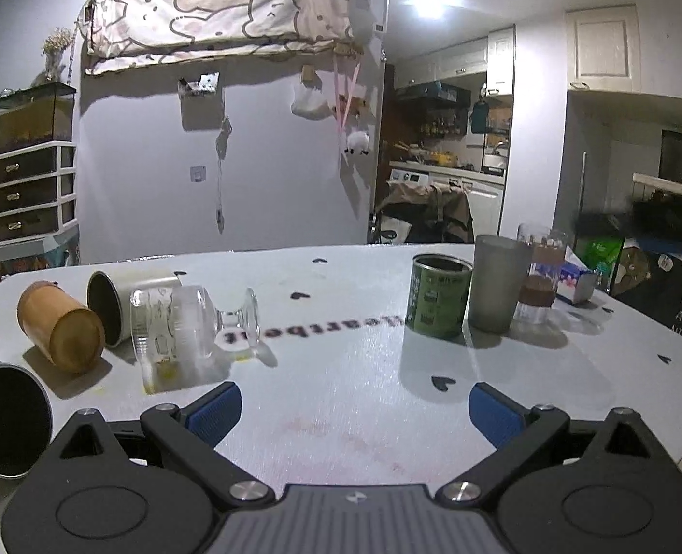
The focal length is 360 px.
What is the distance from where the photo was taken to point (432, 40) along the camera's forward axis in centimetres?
232.2

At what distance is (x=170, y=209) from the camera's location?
1.156 meters

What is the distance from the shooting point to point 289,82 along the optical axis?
1136mm

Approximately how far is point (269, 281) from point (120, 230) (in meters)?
0.903

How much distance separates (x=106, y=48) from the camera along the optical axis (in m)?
0.825

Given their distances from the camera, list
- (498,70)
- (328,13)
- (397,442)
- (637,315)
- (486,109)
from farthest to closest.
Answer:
(486,109) > (498,70) > (328,13) > (637,315) > (397,442)

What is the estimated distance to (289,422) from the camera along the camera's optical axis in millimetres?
260

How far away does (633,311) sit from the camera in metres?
0.510

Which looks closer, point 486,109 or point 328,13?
point 328,13

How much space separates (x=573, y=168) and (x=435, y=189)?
916mm

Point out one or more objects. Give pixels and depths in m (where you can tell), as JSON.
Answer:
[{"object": "white table", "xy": [356, 384], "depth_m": 0.312}, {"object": "white cup", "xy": [120, 302], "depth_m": 0.307}, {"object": "frosted grey cup", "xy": [498, 283], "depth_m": 0.402}, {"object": "green can", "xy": [437, 295], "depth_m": 0.389}, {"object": "dark-mouthed cup", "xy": [6, 423]}, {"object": "clear glass cup", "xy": [187, 326]}]

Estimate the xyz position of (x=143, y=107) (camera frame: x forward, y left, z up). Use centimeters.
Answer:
(99.7, 67.4, 58.9)

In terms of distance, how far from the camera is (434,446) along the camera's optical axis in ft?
0.785

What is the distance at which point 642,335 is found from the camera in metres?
0.417

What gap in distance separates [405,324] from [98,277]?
362mm

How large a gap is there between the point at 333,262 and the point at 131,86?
0.994 m

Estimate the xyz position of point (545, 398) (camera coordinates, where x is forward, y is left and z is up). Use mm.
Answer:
(291, -196, -114)

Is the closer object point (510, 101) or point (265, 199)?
point (265, 199)
